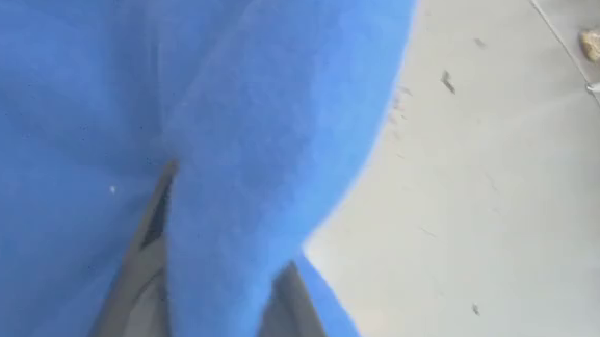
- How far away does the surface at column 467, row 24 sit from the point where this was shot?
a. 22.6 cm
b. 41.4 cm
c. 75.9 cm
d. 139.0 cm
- d
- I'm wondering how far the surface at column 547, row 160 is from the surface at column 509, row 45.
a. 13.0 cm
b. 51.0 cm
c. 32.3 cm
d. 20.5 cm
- c
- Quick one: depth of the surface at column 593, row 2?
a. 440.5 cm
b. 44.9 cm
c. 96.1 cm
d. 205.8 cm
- d
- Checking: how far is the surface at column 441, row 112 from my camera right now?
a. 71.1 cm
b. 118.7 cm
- b
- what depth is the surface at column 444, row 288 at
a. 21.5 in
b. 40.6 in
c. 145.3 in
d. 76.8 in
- b
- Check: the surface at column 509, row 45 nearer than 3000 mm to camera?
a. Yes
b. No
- a
